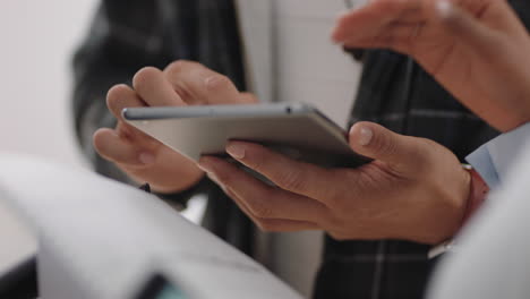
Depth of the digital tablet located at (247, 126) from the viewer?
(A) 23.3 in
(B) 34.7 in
(A) 23.3 in

